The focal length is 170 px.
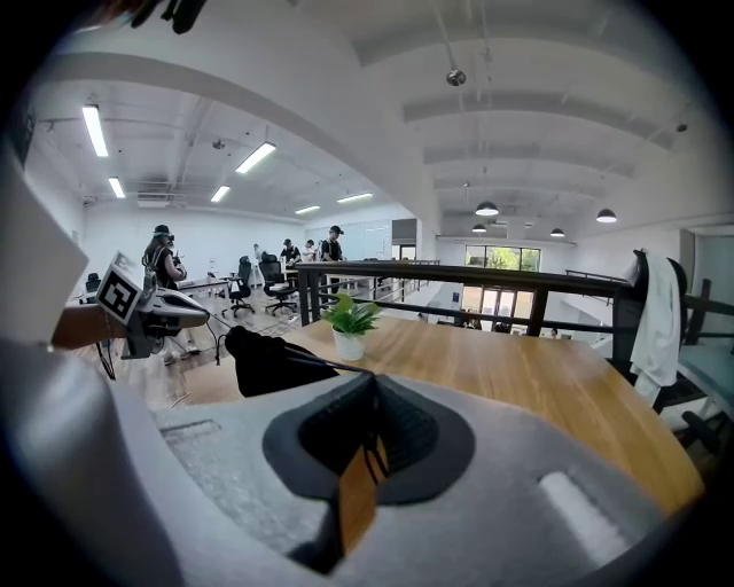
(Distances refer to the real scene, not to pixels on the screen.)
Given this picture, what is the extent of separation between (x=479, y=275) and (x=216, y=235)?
6.330m

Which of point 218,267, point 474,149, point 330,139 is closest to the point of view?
point 330,139

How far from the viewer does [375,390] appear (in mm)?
98

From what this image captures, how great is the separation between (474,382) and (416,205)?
4.045 metres

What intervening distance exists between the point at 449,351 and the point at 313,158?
4409 mm

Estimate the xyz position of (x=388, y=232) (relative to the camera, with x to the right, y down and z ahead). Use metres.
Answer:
(0.529, -1.697, 5.080)

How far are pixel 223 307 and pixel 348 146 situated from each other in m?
4.124

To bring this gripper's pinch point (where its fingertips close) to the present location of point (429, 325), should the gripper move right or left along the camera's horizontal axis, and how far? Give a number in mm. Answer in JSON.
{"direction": "right", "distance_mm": 272}

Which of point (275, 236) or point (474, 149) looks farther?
point (275, 236)

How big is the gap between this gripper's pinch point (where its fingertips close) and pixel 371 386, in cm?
1.3

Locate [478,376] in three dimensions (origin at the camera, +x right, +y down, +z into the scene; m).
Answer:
(0.284, 0.233, 0.386)

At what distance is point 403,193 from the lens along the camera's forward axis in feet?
9.535

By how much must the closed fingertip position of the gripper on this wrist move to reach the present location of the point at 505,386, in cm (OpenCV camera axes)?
(33.8, 19.0, 22.4)

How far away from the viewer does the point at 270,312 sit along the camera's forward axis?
324.8 centimetres

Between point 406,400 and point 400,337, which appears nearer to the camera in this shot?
point 406,400

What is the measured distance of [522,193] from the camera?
11.693 ft

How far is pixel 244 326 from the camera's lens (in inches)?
98.76

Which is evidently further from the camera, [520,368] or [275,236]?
[275,236]

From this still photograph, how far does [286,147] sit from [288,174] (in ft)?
3.462

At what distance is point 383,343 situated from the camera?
1.946 ft

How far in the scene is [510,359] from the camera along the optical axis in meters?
0.436

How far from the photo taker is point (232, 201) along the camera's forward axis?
428.7cm

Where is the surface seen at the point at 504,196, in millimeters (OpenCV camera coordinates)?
(3925, -2705, 4023)

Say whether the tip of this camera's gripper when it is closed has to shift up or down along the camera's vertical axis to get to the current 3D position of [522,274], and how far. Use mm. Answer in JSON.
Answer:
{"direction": "up", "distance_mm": 115}

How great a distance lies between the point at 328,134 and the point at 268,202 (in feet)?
16.388

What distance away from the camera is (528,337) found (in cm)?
55.6

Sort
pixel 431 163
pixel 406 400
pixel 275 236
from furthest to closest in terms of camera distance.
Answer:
1. pixel 275 236
2. pixel 431 163
3. pixel 406 400
